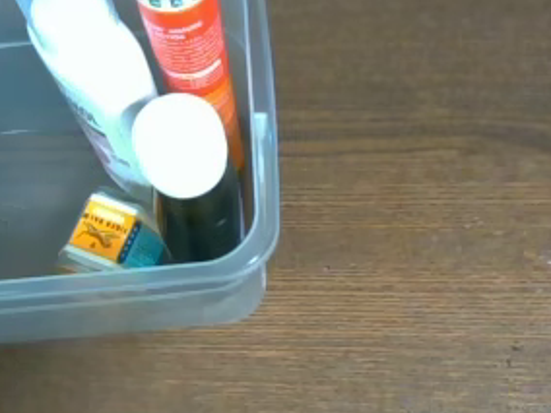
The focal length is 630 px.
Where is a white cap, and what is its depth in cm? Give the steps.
Pixel: (179, 128)
Endpoints: (159, 100), (205, 192)
Apparent size = sqrt((205 - 159)^2 + (192 - 100)^2) = 103 px
True size ≈ 3.4 cm
Distance = focal length * true size / apparent size = 630 * 3.4 / 103 = 20.8 cm
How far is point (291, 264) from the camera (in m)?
0.309
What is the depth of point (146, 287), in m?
0.214
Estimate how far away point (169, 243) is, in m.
0.274
